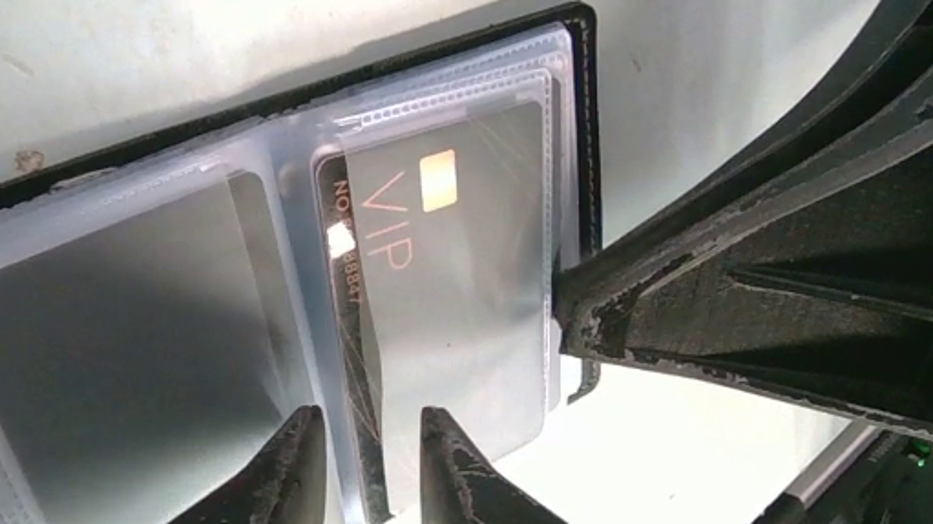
sensor-to-card holder at pixel 75,329 distance: 5 inches
the card holder at pixel 75,329 left or right of hand: left
